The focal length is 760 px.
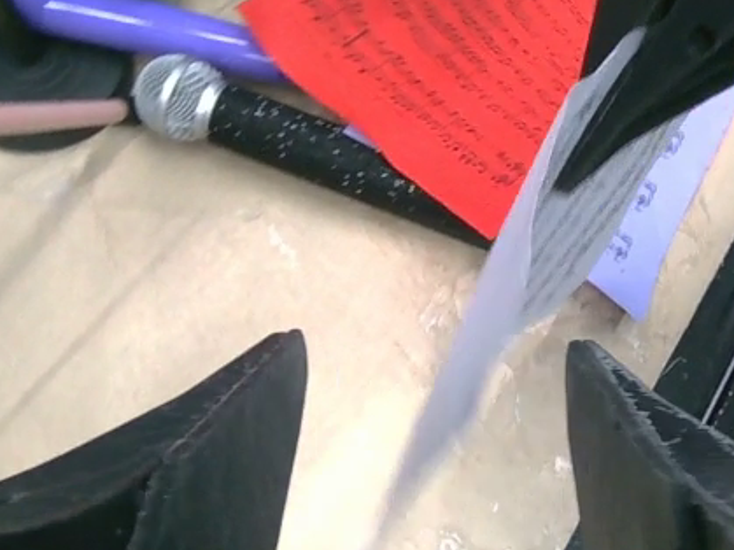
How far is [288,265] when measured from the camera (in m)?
0.458

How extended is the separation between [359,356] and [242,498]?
0.329m

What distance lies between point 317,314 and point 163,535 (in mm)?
364

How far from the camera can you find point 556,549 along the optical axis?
406 millimetres

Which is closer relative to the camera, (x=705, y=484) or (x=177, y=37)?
(x=705, y=484)

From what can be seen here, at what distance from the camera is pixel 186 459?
0.297 feet

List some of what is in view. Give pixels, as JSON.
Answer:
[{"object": "sheet", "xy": [542, 265]}]

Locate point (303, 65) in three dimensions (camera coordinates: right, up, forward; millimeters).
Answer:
(-37, 127, 461)

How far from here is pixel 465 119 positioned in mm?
469

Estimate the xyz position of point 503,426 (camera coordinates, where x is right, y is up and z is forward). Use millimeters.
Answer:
(78, -86, 428)

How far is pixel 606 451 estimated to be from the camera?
10.2 centimetres

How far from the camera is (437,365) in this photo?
0.442 meters

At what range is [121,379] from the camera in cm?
43.1

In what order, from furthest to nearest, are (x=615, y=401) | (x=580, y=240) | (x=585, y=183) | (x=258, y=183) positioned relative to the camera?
1. (x=258, y=183)
2. (x=580, y=240)
3. (x=585, y=183)
4. (x=615, y=401)

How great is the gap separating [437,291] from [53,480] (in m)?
0.379

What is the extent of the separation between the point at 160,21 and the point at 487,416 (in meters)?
0.303

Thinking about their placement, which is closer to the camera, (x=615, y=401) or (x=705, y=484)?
(x=705, y=484)

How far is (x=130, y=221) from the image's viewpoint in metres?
0.464
